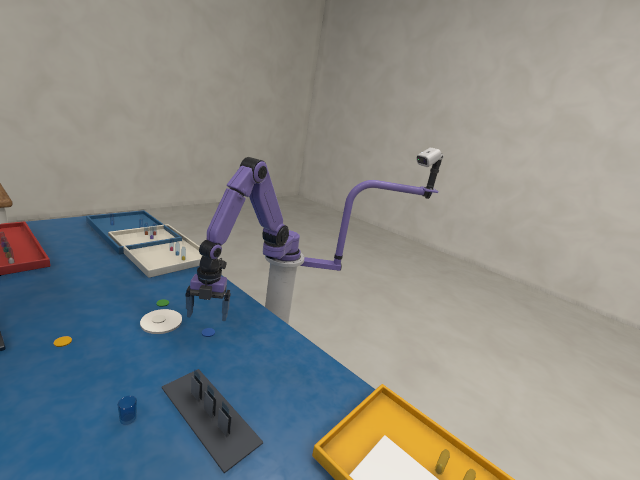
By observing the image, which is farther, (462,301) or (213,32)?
(213,32)

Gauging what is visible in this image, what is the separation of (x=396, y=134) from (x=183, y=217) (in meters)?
3.254

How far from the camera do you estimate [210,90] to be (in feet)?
14.802

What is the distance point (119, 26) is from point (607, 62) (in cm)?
505.2

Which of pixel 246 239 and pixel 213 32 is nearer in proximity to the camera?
pixel 246 239

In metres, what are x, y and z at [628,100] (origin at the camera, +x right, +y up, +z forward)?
(3.030, 1.370, 3.250)

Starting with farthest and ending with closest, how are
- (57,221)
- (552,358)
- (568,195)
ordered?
(568,195) > (552,358) > (57,221)

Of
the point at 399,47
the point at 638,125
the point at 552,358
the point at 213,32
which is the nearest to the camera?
the point at 552,358

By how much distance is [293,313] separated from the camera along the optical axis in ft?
8.943

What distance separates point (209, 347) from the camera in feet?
3.231

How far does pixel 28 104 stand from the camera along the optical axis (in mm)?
3243

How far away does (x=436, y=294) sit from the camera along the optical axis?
3.469 m

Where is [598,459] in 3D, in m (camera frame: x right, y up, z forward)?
(1.578, -1.244, 1.875)

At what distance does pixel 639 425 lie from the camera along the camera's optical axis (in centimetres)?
217.5

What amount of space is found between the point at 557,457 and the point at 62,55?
16.901 ft

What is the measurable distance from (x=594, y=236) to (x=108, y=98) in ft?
18.260

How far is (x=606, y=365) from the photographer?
2.758 metres

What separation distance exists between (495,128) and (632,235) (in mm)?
1813

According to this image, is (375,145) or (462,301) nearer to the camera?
(462,301)

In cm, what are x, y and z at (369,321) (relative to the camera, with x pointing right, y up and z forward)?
(41.8, -68.9, 279.7)

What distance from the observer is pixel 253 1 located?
14.806 ft

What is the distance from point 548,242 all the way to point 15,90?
19.047ft

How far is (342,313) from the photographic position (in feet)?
9.331
